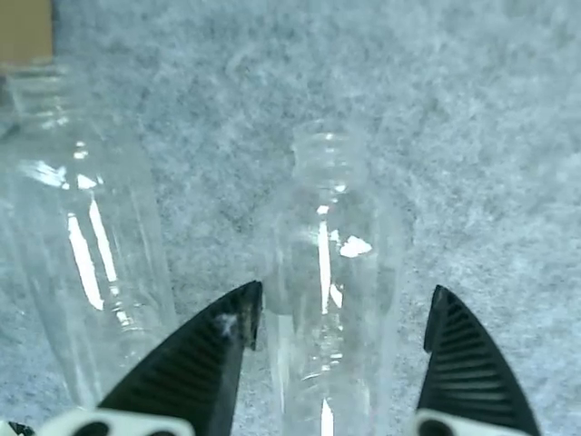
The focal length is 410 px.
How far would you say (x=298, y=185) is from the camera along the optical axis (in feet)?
0.434

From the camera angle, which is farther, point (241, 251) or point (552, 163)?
point (241, 251)

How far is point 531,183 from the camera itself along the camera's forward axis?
0.123 metres

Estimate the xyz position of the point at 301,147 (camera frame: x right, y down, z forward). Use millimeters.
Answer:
(0, -22, 126)

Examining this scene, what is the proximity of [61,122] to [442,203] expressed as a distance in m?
0.124

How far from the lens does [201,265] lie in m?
0.153

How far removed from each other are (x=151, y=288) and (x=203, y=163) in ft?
0.199

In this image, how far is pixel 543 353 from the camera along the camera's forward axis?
0.153 m

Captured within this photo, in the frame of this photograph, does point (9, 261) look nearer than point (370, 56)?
No

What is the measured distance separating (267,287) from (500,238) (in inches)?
3.17

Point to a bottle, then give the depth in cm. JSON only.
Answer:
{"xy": [332, 235], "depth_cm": 13.2}

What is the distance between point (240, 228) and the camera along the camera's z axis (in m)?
0.143

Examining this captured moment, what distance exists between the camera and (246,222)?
14.1cm

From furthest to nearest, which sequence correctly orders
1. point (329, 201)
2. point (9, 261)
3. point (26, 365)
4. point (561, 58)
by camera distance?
point (26, 365), point (9, 261), point (329, 201), point (561, 58)

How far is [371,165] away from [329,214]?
0.021 m

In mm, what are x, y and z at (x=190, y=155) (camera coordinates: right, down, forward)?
(-36, -20, 132)

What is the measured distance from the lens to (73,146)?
135 mm

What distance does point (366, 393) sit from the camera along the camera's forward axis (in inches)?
6.53
